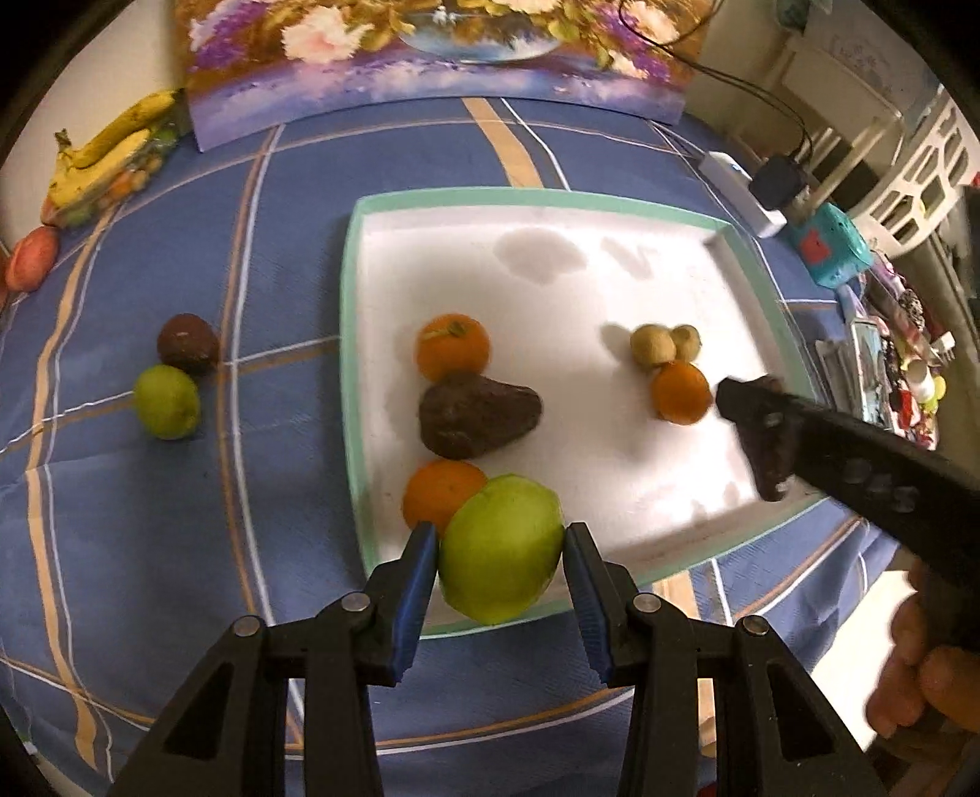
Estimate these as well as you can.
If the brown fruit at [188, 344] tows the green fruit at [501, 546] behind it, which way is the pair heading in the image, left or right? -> left
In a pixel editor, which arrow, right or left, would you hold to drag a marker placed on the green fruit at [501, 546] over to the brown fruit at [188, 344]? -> left
